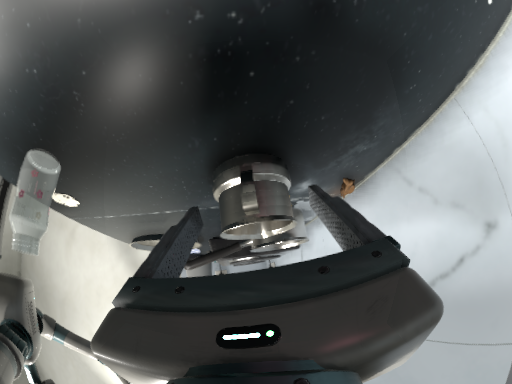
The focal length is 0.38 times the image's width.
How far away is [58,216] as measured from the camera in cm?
118.6

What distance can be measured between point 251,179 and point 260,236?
0.115 metres

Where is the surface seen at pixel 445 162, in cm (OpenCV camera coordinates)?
(23.0, -3.6, 15.2)

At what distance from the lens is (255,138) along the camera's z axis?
0.581 ft

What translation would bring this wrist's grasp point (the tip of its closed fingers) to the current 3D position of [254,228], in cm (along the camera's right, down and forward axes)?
(0.0, 3.2, 4.0)

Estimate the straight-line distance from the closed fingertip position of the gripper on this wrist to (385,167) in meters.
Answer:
0.226

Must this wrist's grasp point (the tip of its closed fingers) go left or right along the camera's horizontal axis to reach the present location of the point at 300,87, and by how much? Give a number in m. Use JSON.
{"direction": "right", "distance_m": 0.035}

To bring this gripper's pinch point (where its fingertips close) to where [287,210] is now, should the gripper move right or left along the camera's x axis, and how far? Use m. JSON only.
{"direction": "right", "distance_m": 0.033}

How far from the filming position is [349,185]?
0.286 metres

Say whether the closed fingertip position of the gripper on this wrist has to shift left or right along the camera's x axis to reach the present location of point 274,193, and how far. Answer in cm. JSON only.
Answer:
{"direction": "right", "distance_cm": 2.0}

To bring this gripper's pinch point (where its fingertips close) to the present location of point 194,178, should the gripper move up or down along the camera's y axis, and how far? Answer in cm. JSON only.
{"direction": "up", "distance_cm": 3.2}

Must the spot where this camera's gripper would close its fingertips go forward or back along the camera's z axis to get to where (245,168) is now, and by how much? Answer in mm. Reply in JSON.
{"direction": "back", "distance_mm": 27}

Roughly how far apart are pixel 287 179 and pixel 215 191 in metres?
0.077

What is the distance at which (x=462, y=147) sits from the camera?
0.124 meters

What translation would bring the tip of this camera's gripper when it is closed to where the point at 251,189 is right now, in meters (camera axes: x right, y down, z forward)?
(-0.002, -0.017, -0.055)

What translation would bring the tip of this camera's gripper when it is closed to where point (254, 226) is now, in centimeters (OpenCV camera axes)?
(0.0, 2.9, 4.1)

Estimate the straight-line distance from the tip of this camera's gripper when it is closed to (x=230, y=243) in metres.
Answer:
0.366

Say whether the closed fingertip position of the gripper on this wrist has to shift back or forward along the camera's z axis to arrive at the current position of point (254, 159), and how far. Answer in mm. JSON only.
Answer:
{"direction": "back", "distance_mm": 21}

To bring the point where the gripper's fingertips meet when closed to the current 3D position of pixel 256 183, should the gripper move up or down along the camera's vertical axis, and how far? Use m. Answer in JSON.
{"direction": "up", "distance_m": 0.023}

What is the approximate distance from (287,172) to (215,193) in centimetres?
8.1
